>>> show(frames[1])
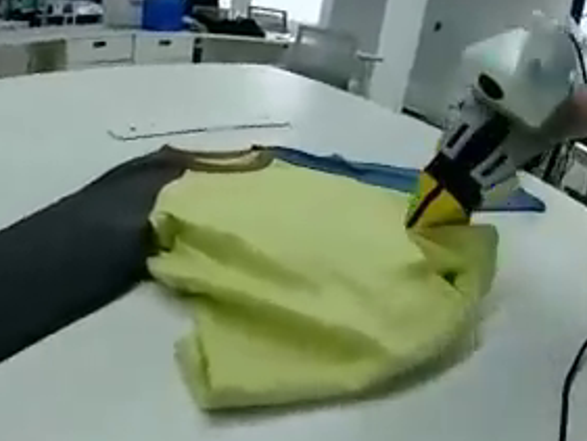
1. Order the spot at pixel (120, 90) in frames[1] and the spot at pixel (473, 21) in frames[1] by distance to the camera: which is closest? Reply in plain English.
The spot at pixel (120, 90) in frames[1], I think.
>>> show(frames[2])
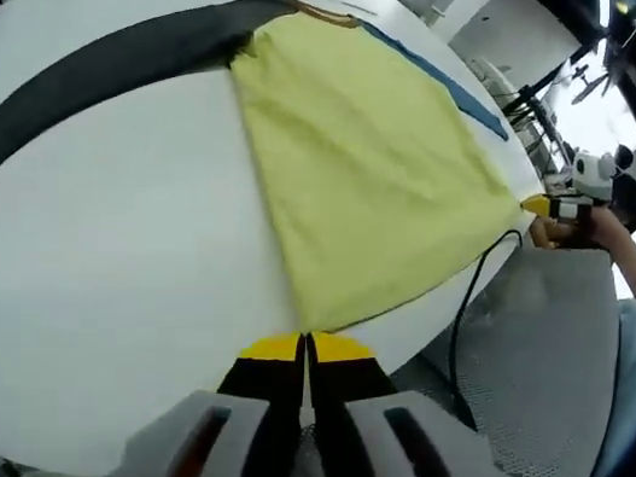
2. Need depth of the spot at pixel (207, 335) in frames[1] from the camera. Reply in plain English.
Roughly 24.0cm from the viewpoint.
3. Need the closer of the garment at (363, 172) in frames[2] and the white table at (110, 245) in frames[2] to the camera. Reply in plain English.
The white table, I think.
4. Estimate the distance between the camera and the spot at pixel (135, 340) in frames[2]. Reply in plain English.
It's 9.6cm away.
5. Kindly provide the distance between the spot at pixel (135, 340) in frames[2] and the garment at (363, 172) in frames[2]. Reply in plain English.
18.4cm
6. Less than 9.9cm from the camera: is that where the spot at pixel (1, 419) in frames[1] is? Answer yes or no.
No
